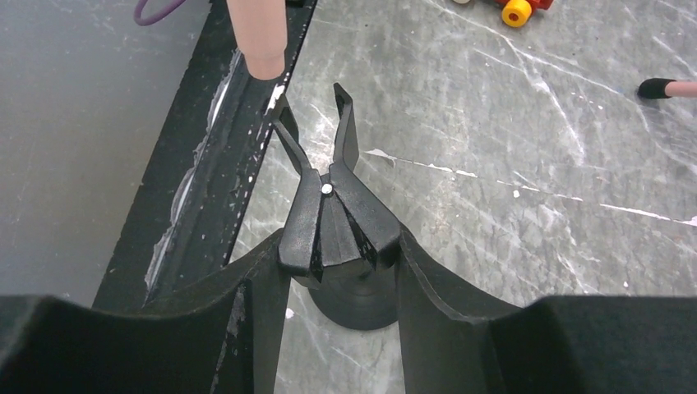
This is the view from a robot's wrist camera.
what depth is pixel (94, 57) at
Use cm. -> 41.7
How far does the camera sit from pixel (670, 226) in cm? -> 32.5
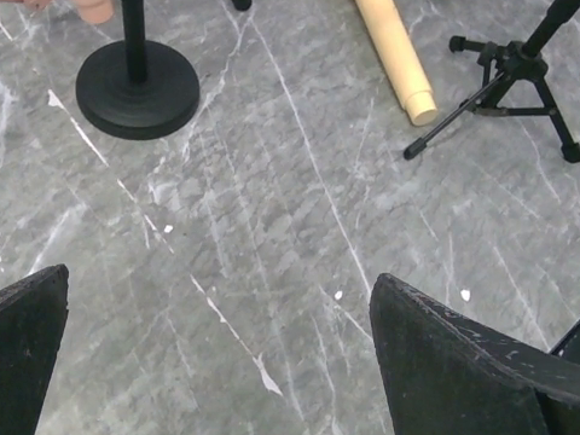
what depth is pixel (213, 143) at
Use cm. -> 45.7
How far does the camera sit from pixel (492, 178) in cm? -> 50.4
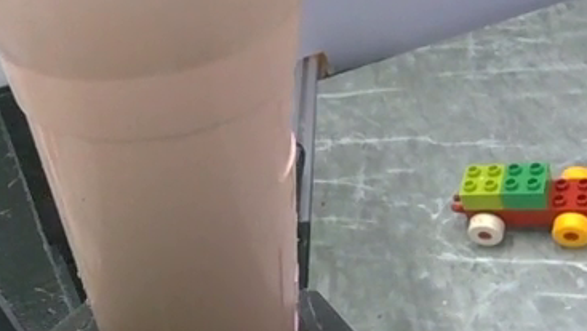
what depth is pixel (367, 259) at
Use cm. -> 61.5
How far does the camera sit from pixel (344, 8) in cm? -> 83.0
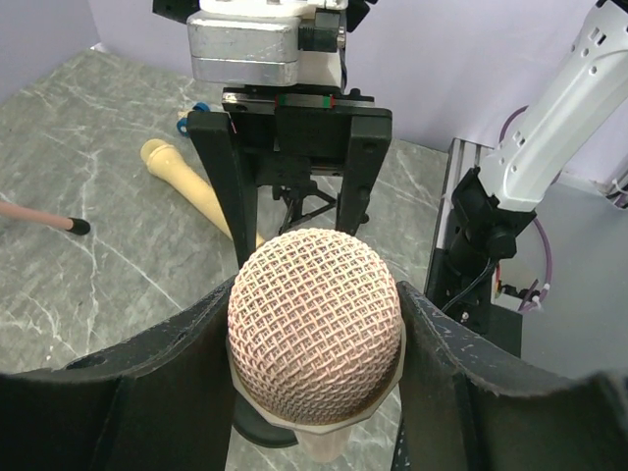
what depth is pixel (393, 291) at
Use cm. -> 11.0
How far does the camera sit from pixel (220, 365) in cm? -> 11.1
